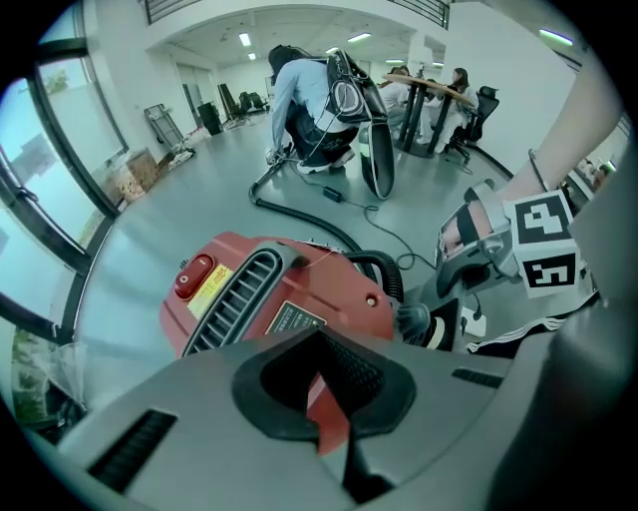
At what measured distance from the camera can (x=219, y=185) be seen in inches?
42.20

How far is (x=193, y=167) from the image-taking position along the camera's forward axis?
1.42 m

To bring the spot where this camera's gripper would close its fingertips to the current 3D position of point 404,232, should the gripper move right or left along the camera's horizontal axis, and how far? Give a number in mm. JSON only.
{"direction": "right", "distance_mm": 440}

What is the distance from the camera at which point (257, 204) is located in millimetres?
877

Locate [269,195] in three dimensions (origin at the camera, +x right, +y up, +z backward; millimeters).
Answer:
(-314, 395, -929)

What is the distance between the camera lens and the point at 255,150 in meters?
1.42

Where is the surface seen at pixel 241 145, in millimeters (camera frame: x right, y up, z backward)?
(-993, 1445, -1599)

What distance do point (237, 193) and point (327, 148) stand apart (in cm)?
69.8

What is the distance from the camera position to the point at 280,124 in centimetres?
77.7

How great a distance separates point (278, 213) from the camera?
32.88 inches

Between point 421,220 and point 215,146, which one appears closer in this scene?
point 421,220

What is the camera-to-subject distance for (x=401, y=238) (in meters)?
0.69

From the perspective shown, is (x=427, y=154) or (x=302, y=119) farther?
(x=427, y=154)

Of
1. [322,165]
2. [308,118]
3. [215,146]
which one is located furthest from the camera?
[215,146]

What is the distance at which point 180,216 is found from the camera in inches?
35.40

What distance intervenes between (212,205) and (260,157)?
0.73m

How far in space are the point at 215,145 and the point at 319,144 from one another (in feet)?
7.32

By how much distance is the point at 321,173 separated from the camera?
1.01 meters

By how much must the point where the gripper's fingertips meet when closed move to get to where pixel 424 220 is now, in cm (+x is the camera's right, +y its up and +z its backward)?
(60.2, 25.2, -63.1)

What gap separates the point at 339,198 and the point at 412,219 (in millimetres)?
430

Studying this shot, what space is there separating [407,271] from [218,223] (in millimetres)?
1070

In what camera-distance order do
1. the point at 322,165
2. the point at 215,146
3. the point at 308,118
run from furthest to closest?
the point at 215,146 → the point at 322,165 → the point at 308,118

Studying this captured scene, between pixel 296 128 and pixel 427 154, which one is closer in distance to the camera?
pixel 296 128

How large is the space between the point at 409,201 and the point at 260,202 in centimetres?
92.5

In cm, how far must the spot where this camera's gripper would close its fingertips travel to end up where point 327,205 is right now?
80.1

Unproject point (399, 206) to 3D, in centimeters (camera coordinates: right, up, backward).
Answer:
(48.5, 28.8, -80.1)
